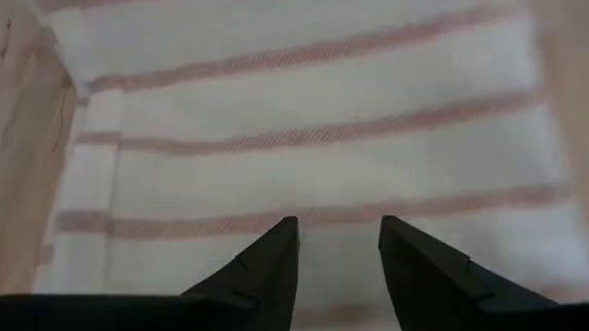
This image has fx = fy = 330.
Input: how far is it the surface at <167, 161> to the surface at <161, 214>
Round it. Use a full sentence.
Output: Measured point to point, the surface at <167, 161> and the surface at <161, 214> are 2 cm apart.
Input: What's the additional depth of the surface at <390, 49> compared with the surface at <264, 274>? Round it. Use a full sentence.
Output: The camera's distance to the surface at <390, 49> is greater than its distance to the surface at <264, 274> by 7 cm.
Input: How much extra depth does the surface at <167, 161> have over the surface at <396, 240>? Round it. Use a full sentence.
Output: Along the optical axis, the surface at <167, 161> is offset behind the surface at <396, 240> by 5 cm.
